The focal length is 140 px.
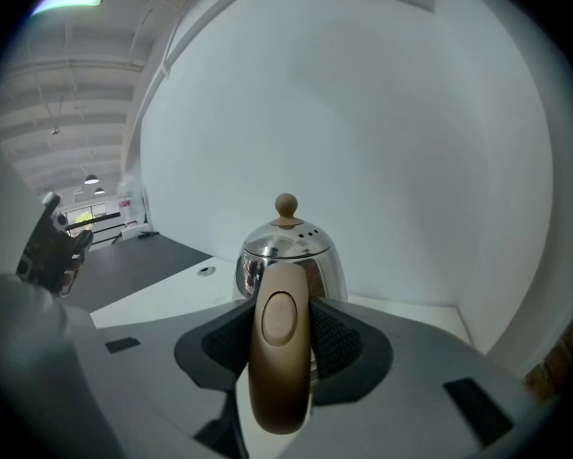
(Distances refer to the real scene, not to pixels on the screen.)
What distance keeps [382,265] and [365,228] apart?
0.088m

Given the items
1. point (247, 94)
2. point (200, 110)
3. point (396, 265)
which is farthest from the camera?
point (200, 110)

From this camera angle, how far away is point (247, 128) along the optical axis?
1.133 feet

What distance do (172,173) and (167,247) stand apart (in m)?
0.430

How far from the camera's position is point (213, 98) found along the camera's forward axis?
38.0cm

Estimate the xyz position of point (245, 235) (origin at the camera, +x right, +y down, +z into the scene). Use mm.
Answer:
(-128, 19, 444)

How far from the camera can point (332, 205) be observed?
0.289m

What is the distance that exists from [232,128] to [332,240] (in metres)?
0.431

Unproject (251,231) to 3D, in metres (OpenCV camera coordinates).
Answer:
(-0.105, 0.006, 0.427)

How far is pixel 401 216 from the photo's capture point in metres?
0.227

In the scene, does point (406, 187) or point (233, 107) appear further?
point (233, 107)

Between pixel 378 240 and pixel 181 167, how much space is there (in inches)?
32.26

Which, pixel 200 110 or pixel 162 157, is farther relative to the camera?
pixel 162 157

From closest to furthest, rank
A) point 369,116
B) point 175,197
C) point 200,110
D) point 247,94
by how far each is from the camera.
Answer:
point 369,116 → point 247,94 → point 200,110 → point 175,197

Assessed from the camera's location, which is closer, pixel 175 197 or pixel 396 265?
pixel 396 265

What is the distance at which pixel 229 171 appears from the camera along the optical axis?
0.415 m

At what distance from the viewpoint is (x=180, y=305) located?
293mm

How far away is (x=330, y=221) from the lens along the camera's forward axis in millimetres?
301

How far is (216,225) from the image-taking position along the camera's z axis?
514 millimetres

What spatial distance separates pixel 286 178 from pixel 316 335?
1.012 ft

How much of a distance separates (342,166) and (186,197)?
0.678 metres

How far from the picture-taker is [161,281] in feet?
1.261

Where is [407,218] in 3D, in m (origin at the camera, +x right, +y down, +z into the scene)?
(0.222, -0.019, 0.221)
